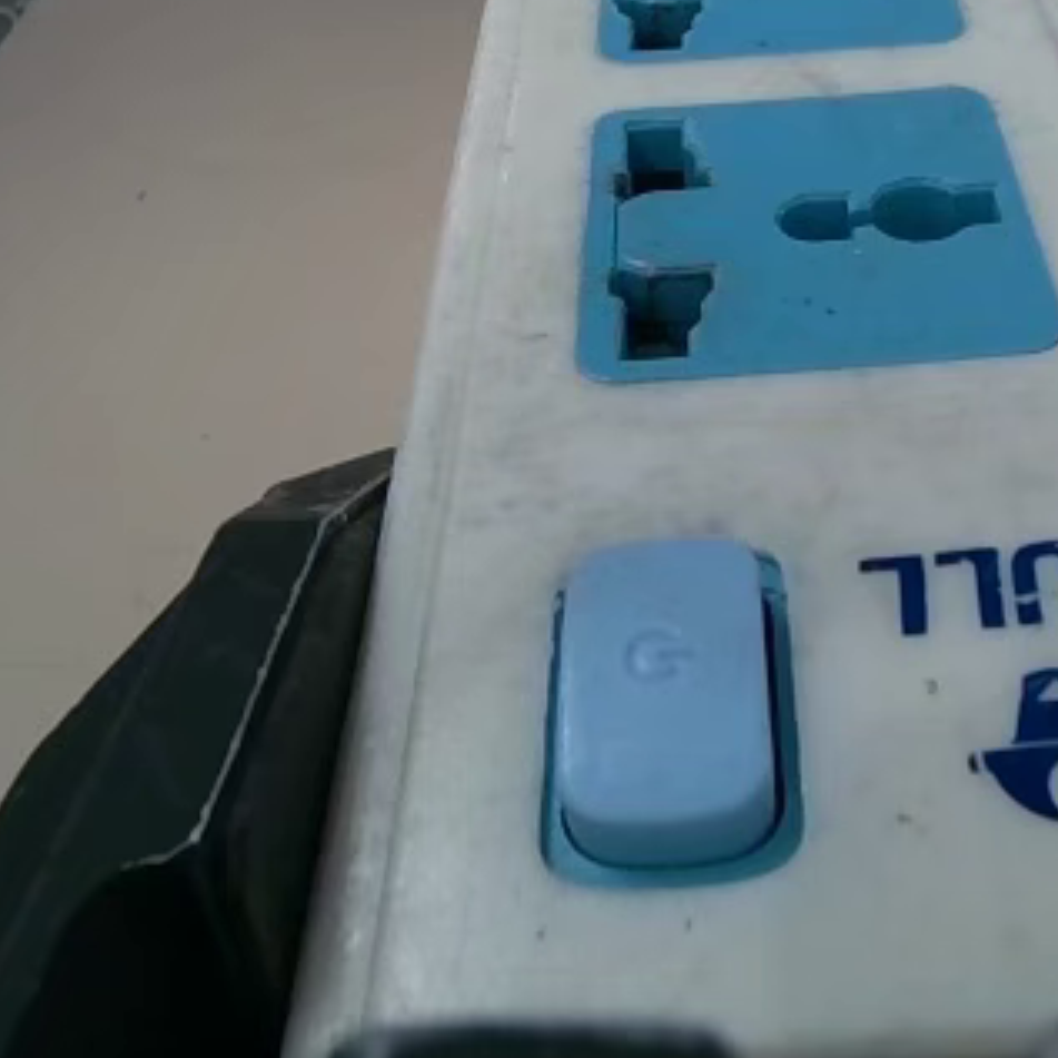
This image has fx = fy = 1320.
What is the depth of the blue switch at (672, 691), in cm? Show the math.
True size ~ 1.7 cm
Edge pixels: (672, 542), (672, 882)
Apparent size = 882 - 542 = 340 px
Depth = focal length * true size / apparent size = 1320 * 1.7 / 340 = 6.6 cm
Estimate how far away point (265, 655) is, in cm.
6.7
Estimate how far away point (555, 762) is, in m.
0.07
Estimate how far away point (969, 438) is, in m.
0.08
